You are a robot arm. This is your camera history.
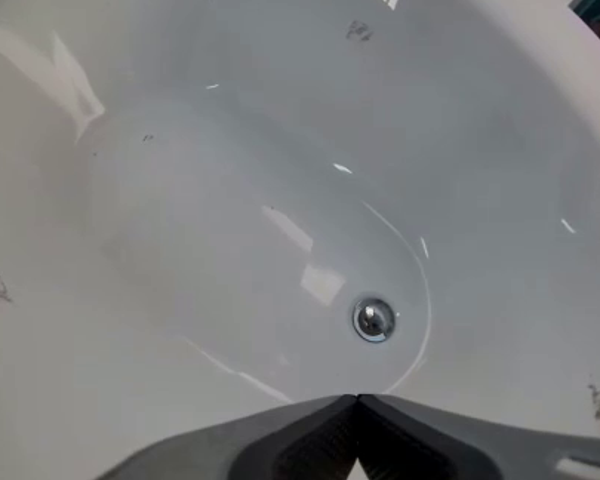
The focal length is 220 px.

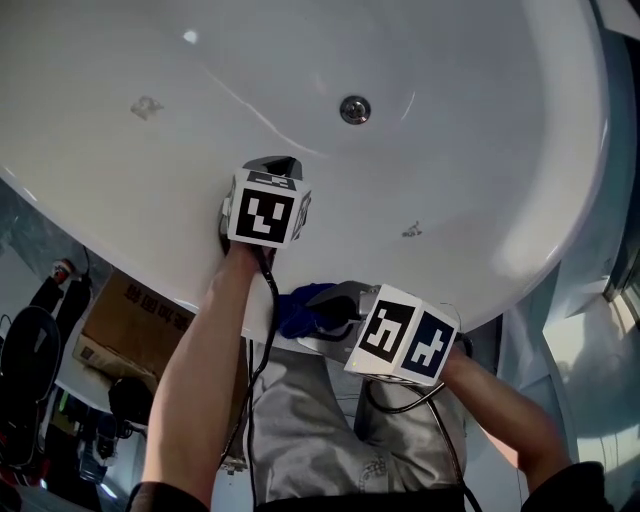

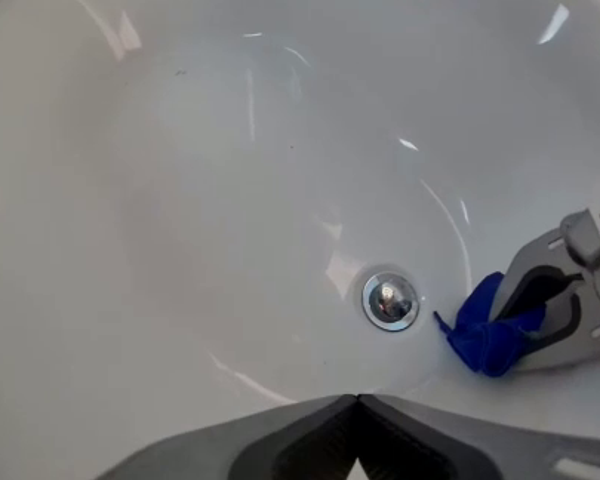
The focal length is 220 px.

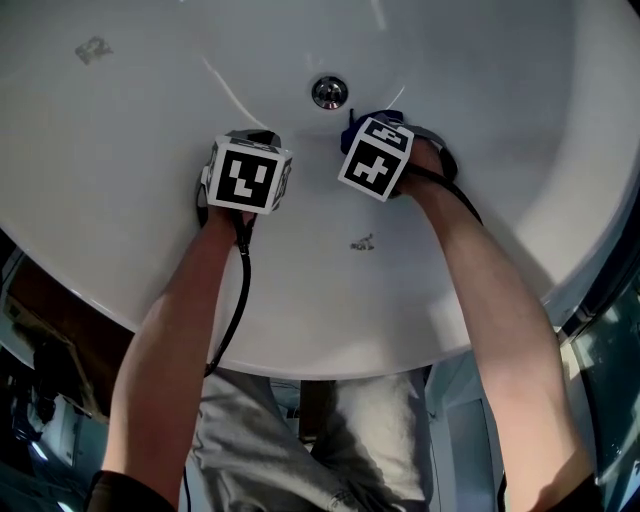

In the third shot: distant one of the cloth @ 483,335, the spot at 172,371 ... the spot at 172,371
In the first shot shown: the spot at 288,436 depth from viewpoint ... 2.2 inches
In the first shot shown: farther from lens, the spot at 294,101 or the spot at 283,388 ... the spot at 294,101
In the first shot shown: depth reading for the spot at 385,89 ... 12.5 inches
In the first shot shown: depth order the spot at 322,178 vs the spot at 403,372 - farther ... the spot at 322,178
